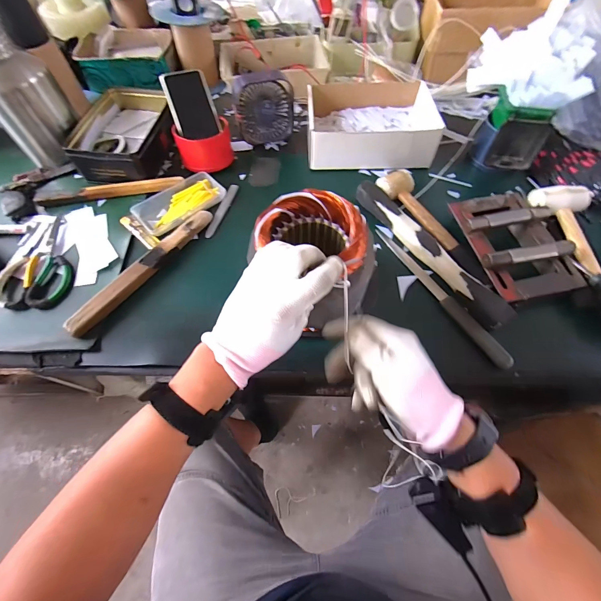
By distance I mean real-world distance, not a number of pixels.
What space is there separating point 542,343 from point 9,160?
1.137 m

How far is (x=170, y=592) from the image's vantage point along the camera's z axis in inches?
16.21

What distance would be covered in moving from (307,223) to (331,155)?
0.895 feet

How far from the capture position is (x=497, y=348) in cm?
42.8

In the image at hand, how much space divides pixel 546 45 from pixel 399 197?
0.989 feet

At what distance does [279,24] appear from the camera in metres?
0.823

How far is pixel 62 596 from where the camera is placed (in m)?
0.214

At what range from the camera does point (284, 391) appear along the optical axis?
3.409 ft

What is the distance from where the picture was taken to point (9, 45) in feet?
1.661

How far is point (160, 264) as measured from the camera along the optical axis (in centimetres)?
50.2

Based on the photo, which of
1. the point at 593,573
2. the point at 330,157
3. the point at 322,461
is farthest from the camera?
the point at 322,461

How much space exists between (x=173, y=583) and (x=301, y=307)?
43.3cm

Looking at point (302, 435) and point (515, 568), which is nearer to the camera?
point (515, 568)

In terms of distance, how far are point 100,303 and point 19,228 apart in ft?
0.877

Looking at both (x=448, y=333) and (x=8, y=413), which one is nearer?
(x=448, y=333)

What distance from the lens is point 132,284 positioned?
474 millimetres

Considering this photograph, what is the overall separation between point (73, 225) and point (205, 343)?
1.406ft

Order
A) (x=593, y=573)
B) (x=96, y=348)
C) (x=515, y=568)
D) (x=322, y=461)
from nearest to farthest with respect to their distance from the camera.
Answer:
1. (x=593, y=573)
2. (x=515, y=568)
3. (x=96, y=348)
4. (x=322, y=461)

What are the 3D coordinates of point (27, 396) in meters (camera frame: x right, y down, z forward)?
(-0.990, 0.348, 1.130)

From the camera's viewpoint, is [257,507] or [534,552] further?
[257,507]

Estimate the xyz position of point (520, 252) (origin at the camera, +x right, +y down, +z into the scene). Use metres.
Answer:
(0.319, -0.070, 0.452)

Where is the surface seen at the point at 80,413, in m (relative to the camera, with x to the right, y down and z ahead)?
(-0.766, 0.394, 1.086)

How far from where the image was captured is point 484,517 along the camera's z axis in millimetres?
276
